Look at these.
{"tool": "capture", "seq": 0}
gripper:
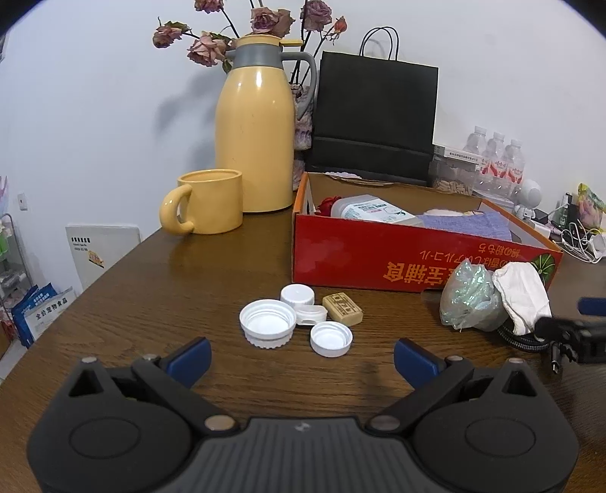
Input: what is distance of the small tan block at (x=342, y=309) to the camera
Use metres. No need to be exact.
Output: About 0.22 m
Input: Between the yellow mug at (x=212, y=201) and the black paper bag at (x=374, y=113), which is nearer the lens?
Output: The yellow mug
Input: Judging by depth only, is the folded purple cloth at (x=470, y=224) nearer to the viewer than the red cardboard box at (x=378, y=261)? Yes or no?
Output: No
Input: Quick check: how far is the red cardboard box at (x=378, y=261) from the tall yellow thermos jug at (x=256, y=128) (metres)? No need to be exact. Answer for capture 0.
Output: About 0.29 m
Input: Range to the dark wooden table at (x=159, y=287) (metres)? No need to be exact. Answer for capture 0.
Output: About 0.25 m
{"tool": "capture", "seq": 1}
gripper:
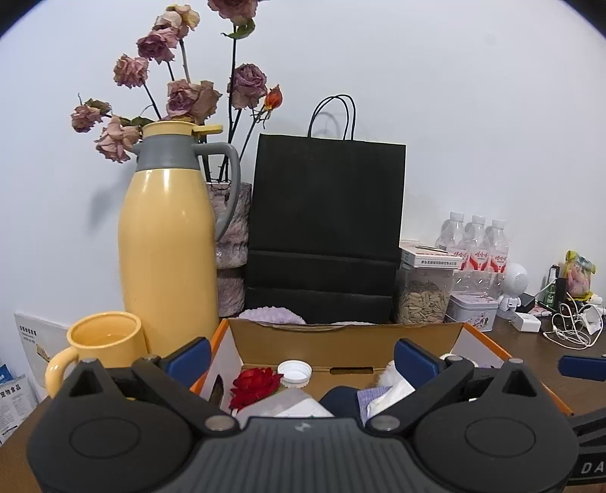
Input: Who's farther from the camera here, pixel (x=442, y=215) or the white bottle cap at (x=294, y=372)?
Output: Pixel (x=442, y=215)
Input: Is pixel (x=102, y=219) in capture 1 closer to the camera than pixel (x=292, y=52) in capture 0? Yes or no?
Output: No
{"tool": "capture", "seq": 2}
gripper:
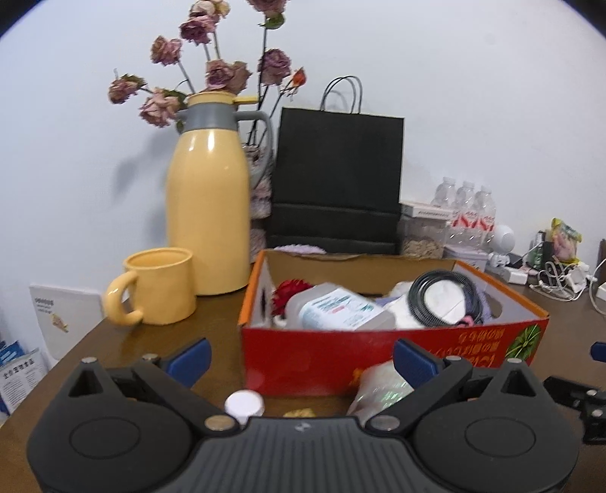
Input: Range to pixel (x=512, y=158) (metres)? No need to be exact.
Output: About 0.60 m
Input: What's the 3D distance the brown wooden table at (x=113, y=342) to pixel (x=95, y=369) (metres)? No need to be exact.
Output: About 0.25 m
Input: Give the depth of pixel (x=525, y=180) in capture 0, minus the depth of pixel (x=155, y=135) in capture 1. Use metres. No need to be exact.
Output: 0.28 m
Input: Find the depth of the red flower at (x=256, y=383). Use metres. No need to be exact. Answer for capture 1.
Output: About 0.24 m
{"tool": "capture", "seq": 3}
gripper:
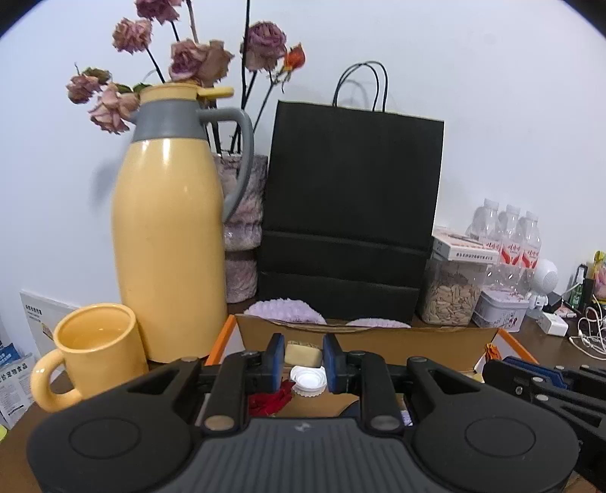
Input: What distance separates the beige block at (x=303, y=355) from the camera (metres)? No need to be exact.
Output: About 0.13 m
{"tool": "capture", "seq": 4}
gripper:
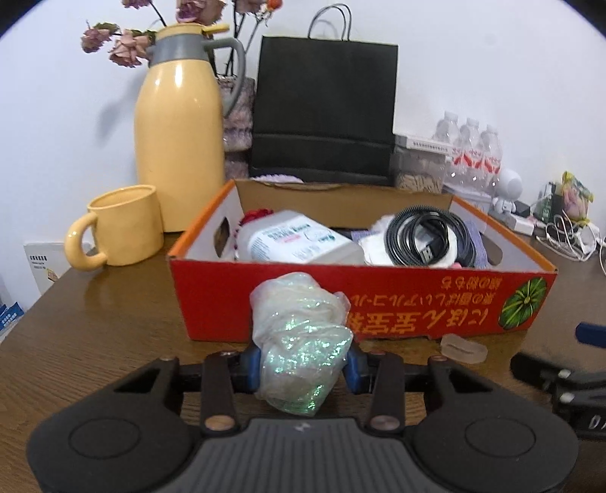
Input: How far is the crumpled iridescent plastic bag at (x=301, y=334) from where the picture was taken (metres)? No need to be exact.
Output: About 0.12 m
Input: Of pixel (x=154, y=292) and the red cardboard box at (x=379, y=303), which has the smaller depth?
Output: The red cardboard box at (x=379, y=303)
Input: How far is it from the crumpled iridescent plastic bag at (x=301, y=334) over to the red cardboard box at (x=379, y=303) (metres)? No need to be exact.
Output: About 0.08 m
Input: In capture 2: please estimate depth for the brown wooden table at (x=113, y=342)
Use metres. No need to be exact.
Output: About 0.27 m
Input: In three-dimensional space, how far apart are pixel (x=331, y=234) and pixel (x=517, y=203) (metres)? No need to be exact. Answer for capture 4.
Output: About 0.69 m
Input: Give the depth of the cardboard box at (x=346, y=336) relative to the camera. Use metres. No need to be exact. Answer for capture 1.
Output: About 0.34 m
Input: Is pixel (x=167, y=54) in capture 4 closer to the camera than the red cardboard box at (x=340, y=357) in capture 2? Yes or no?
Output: No
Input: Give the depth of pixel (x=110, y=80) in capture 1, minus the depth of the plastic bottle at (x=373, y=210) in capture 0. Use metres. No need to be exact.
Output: 0.19 m
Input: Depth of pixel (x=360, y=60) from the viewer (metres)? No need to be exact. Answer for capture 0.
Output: About 0.45 m
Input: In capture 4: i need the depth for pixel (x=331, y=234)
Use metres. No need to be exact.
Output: About 0.21 m
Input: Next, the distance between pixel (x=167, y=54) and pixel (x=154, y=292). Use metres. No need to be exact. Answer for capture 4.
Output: About 0.32 m
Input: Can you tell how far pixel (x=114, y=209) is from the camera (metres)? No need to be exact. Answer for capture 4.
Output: About 0.25 m
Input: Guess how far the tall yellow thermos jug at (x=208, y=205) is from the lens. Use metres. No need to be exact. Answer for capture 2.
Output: About 0.37 m
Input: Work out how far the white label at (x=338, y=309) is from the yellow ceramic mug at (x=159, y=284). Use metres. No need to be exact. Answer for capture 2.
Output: About 0.21 m
